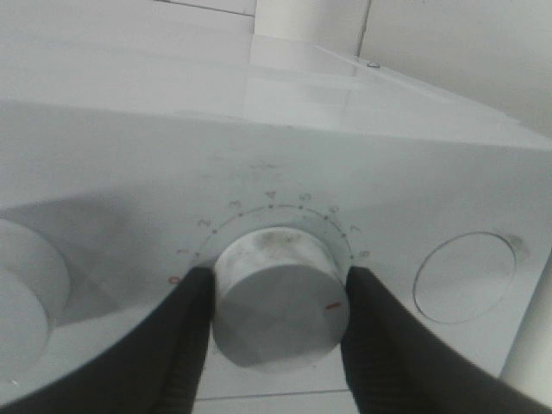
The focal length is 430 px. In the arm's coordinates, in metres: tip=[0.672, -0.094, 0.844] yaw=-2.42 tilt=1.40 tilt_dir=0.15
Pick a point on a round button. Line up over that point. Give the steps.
Round button: at (466, 277)
Spot straight below the gripper: (426, 302)
Offset right in the picture ≈ 0.003 m
Offset up in the picture ≈ 0.008 m
Picture right, in the arm's axes = (cos(yaw), sin(yaw)) = (cos(-2.42), sin(-2.42)) = (-0.751, -0.661)
Picture up, in the arm's axes = (-sin(yaw), cos(yaw)) = (0.661, -0.751)
Move = offset right · picture right + offset up · picture up = 0.003 · (-0.751, -0.661) + 0.008 · (0.661, -0.751) = (0.003, -0.008) m
New position = tip + move = (0.672, -0.094) + (0.003, -0.008) = (0.675, -0.102) m
Length of the move = √(0.003² + (-0.008)²) = 0.009 m
Already lined up (within 0.02 m)? 0.009 < 0.02, so yes
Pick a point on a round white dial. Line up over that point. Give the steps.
Round white dial: at (277, 306)
Spot straight below the gripper: (426, 302)
Offset right in the picture ≈ 0.016 m (measured in the arm's xy plane; from this camera angle, the point appears left of the landing spot)
Offset up in the picture ≈ 0.000 m
Picture right, in the arm's axes = (cos(yaw), sin(yaw)) = (cos(-2.42), sin(-2.42)) = (-0.751, -0.661)
Picture up, in the arm's axes = (-sin(yaw), cos(yaw)) = (0.661, -0.751)
Move = offset right · picture right + offset up · picture up = 0.016 · (-0.751, -0.661) + 0.000 · (0.661, -0.751) = (-0.012, -0.011) m
New position = tip + move = (0.672, -0.094) + (-0.012, -0.011) = (0.660, -0.105) m
Length of the move = √((-0.012)² + (-0.011)²) = 0.016 m
Already lined up (within 0.02 m)? 0.016 < 0.02, so yes
